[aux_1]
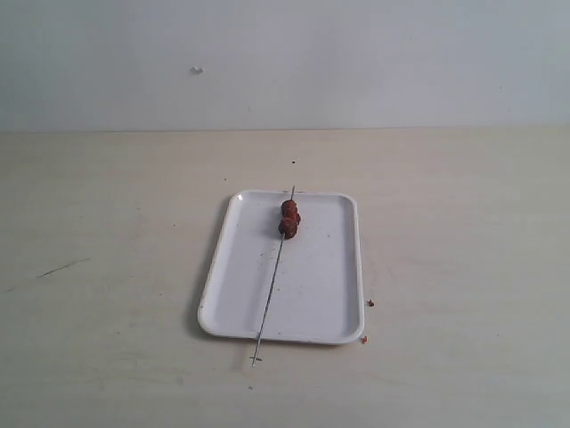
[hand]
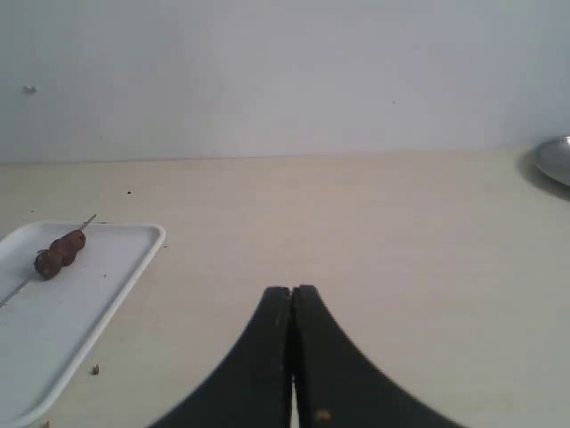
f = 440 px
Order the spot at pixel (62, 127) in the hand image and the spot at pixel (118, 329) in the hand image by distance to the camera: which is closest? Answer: the spot at pixel (118, 329) in the hand image
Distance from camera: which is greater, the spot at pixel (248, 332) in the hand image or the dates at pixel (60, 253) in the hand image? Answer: the dates at pixel (60, 253) in the hand image
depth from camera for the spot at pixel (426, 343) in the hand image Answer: roughly 34.4 cm
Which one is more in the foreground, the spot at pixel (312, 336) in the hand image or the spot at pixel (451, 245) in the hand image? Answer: the spot at pixel (312, 336) in the hand image
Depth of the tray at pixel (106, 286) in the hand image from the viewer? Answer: roughly 43.9 cm
